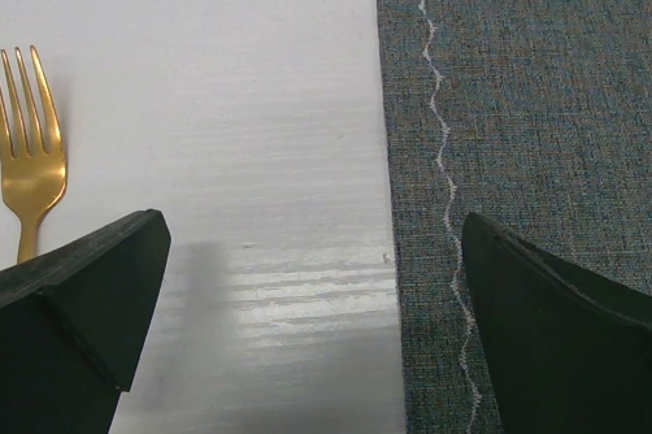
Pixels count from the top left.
* **the gold fork distance (gripper tips):** 11.8 cm
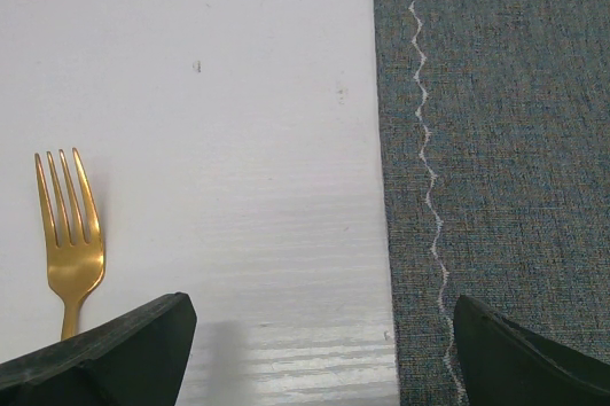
* **the gold fork distance (gripper tips):** 11.9 cm
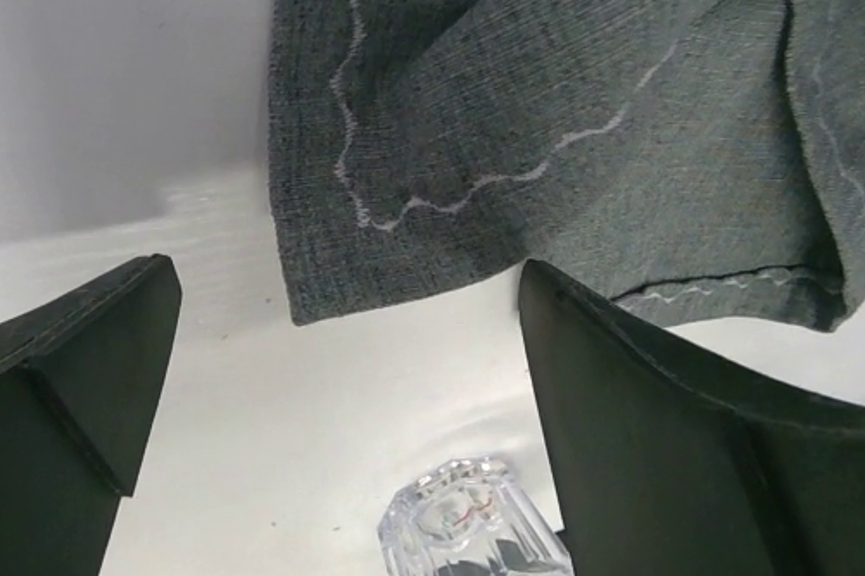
* **the cloth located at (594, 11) distance (gripper tips):** 7.5 cm
